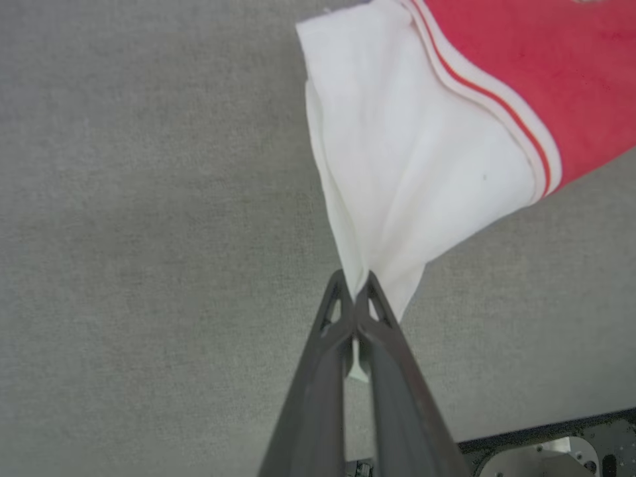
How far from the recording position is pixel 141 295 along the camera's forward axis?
0.624ft

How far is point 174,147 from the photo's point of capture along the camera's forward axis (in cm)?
18.0

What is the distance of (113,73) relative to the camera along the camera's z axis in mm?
181

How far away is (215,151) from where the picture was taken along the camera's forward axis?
0.585 feet

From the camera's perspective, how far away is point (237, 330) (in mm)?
190

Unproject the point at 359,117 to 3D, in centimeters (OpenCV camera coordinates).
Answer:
(1.7, -5.0, 13.4)

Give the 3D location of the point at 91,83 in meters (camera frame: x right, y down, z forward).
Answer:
(-0.121, -0.083, 0.182)

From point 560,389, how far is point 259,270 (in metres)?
0.203

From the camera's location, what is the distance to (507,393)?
0.635 ft

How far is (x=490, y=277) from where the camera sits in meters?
0.179

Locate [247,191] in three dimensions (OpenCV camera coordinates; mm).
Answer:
(-37, -25, 179)

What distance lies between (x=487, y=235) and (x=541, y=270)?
0.134 feet

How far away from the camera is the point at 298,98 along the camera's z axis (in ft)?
0.568

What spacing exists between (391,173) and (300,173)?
5.9 centimetres

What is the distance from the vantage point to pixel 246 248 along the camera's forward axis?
183 millimetres

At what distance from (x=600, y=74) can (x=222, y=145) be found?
198mm

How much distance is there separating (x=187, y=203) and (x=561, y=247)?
212 mm

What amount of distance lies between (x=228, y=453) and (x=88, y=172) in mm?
181
